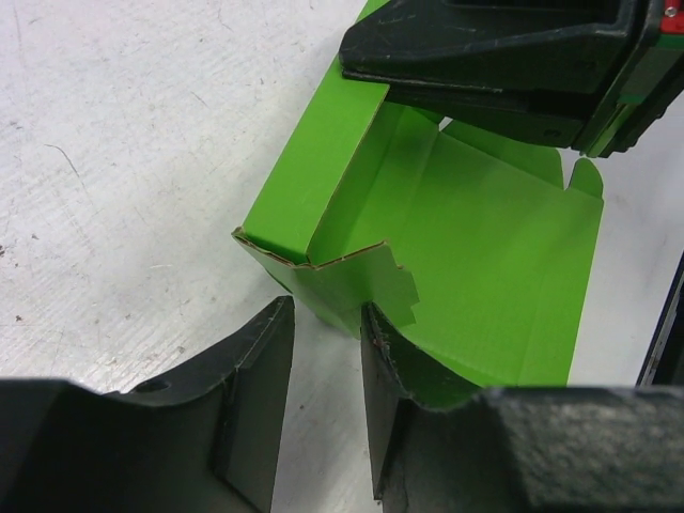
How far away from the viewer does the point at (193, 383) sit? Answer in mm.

75mm

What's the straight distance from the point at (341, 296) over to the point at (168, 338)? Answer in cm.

7.8cm

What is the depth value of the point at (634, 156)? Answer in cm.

30.3cm

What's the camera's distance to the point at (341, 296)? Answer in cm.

14.0cm

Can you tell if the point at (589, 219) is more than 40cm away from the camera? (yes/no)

No

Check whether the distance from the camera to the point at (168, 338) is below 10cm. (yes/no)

No

